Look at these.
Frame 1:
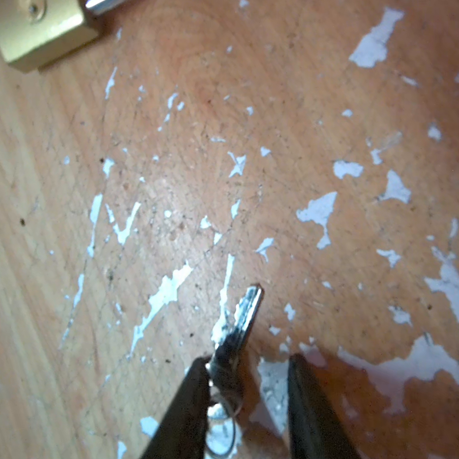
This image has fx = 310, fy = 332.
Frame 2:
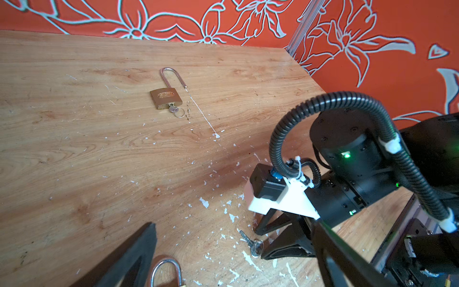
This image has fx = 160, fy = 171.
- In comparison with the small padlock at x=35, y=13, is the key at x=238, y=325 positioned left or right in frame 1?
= right
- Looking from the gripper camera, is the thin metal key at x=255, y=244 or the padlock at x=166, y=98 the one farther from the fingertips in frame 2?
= padlock
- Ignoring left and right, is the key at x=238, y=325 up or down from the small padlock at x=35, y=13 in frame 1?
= down
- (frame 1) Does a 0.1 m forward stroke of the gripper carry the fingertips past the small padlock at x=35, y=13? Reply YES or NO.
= YES
